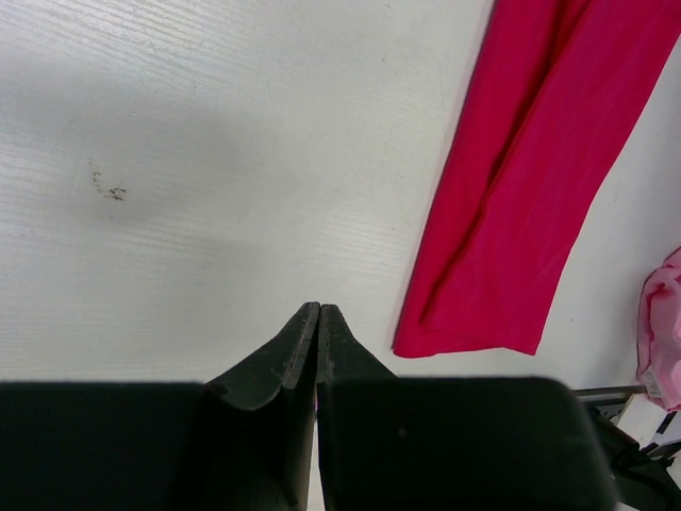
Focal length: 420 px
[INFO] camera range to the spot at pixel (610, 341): 49.5 cm
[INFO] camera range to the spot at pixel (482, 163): 28.6 cm
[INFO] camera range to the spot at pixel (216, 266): 23.2 cm
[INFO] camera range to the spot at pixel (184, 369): 24.7 cm
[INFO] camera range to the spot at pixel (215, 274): 23.3 cm
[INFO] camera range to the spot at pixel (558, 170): 32.2 cm
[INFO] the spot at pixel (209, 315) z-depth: 24.1 cm
